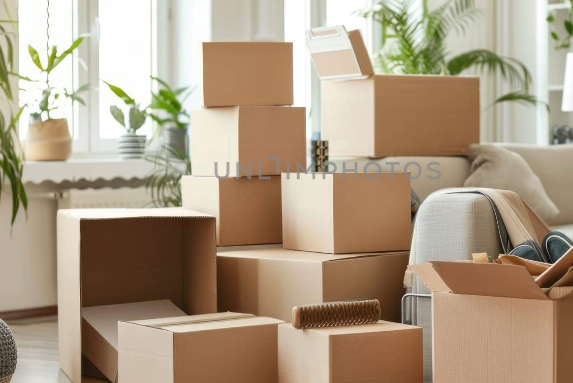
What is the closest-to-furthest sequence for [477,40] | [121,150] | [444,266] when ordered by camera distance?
[444,266] → [121,150] → [477,40]

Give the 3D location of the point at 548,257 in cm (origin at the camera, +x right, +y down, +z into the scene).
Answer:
(67, 17, 248)

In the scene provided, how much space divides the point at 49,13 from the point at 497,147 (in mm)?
2119

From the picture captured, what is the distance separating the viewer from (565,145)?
14.5 ft

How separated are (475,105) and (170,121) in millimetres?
1471

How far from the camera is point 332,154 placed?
3.68 m

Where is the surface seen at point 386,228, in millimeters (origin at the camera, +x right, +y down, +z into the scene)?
(303, 112, 2947)

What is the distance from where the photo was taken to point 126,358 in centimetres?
266

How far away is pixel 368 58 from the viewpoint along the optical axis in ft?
11.4

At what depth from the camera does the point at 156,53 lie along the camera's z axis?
4820 millimetres

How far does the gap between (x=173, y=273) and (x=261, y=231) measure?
35cm

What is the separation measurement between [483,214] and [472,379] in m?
0.48

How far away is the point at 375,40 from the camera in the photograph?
572cm

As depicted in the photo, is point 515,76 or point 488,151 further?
point 515,76

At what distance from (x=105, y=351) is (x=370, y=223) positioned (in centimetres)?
86

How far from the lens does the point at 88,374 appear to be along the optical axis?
296 centimetres

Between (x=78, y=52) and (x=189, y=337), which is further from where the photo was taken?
(x=78, y=52)

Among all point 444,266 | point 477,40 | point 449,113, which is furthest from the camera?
point 477,40

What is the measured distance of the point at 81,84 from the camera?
15.0 ft

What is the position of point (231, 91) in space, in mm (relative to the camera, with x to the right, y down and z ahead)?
(-178, -319, 3138)

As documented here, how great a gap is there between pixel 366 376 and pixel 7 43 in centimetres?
229

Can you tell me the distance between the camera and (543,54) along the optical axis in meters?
5.55

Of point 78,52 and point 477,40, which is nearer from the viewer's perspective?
point 78,52
